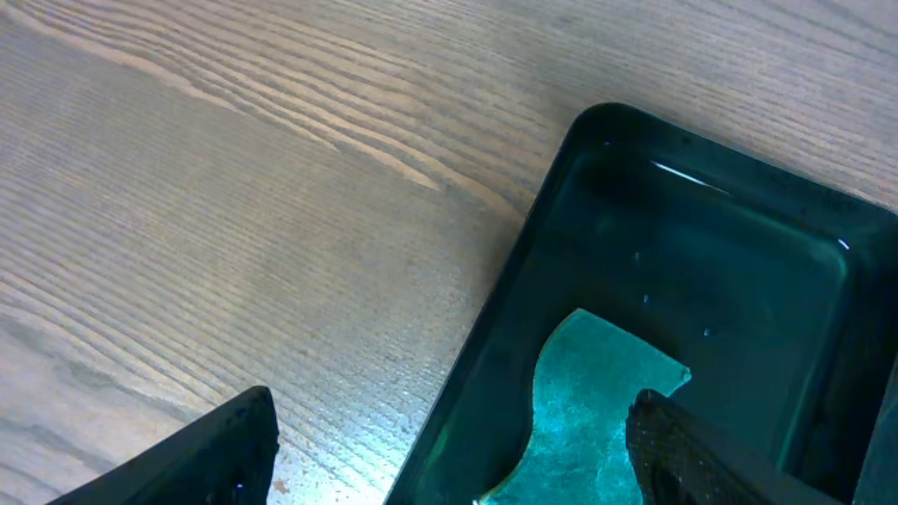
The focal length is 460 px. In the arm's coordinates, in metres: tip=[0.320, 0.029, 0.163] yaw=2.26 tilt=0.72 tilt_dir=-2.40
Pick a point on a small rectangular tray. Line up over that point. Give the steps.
Small rectangular tray: at (712, 251)
Where the gripper would land: (465, 389)
Offset right in the picture ≈ 0.148 m
Offset up in the picture ≈ 0.080 m
Picture right, in the arm's axes = (cos(yaw), sin(yaw)) = (cos(2.26), sin(2.26)) = (-0.636, 0.772)
Picture up, in the arm's axes = (-sin(yaw), cos(yaw)) = (-0.772, -0.636)
Move = offset right × picture right + offset up × picture up = 0.148 × (-0.636, 0.772) + 0.080 × (-0.772, -0.636) = (-0.156, 0.063) m
Goal = tip + move = (0.320, 0.029) + (-0.156, 0.063) = (0.164, 0.092) m
Length of the move = √((-0.156)² + 0.063²) = 0.168 m
Lined up before moving (within 0.02 m)? 0.168 ≥ 0.02, so no
